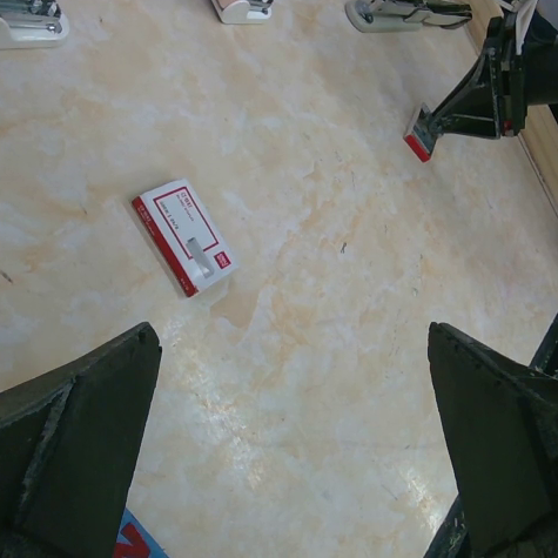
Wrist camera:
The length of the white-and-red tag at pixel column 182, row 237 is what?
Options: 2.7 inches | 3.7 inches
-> 2.7 inches
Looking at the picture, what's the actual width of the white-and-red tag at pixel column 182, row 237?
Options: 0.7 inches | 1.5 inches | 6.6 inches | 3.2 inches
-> 1.5 inches
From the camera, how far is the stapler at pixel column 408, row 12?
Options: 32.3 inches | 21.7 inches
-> 21.7 inches
